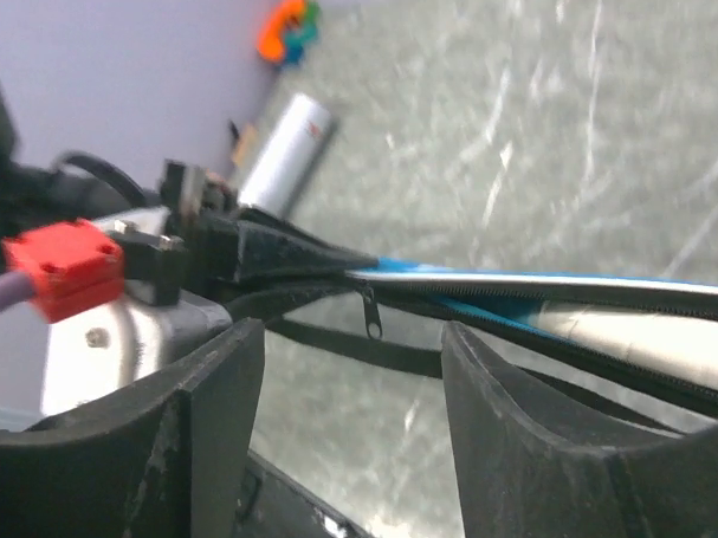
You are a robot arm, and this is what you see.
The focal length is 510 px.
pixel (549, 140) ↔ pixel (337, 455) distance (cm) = 40.4
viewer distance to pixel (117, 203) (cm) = 20.2
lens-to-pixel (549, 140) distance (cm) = 53.5
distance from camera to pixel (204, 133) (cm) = 89.1
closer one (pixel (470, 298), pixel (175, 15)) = pixel (470, 298)
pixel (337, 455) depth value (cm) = 55.1
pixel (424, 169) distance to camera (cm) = 62.7
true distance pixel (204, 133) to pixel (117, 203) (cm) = 74.2
